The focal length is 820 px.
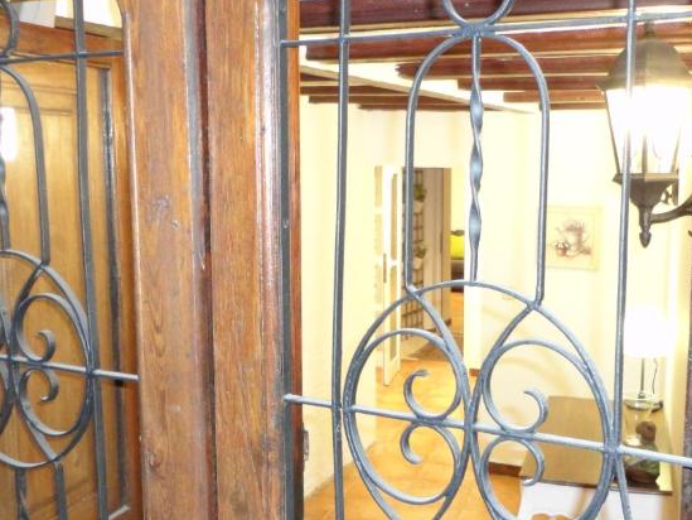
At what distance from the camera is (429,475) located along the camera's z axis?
212 inches

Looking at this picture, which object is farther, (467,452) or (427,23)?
(427,23)

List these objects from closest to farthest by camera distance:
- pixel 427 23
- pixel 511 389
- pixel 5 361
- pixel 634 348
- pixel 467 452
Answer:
pixel 467 452 < pixel 5 361 < pixel 427 23 < pixel 634 348 < pixel 511 389

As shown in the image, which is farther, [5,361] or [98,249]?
[98,249]

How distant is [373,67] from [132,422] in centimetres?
196

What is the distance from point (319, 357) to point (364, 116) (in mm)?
1887

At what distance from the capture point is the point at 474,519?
4.82 m

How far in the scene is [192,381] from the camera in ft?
3.69

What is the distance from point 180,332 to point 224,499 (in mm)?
240

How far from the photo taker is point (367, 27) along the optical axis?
2.32 metres

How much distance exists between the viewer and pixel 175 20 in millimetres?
1095

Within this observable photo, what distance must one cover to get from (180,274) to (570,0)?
1.23 meters

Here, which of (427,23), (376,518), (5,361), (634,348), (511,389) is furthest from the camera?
(511,389)

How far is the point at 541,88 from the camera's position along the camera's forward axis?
910 mm

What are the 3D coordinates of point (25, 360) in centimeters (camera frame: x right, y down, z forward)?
(-50, 16, 130)

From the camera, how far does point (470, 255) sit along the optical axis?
3.28ft

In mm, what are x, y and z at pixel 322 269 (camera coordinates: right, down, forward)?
(-136, 57, 4743)

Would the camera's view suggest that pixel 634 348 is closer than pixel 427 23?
No

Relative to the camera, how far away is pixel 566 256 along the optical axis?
5.70m

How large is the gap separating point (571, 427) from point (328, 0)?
223 centimetres

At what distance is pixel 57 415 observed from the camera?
2681mm

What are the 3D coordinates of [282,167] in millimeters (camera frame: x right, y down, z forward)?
(-82, -121, 1086)

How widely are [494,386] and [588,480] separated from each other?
128 inches
